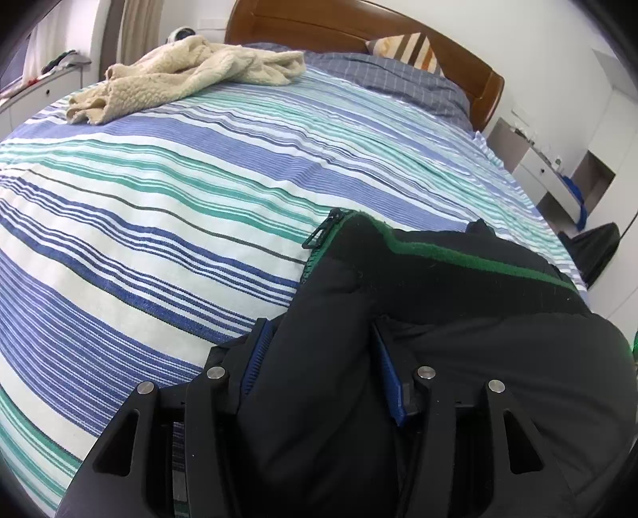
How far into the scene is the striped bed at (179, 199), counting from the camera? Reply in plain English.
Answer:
5 inches from the camera.
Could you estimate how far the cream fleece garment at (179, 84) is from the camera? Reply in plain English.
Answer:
Its depth is about 10 inches.
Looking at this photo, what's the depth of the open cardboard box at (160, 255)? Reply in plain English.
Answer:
I don't see an open cardboard box.
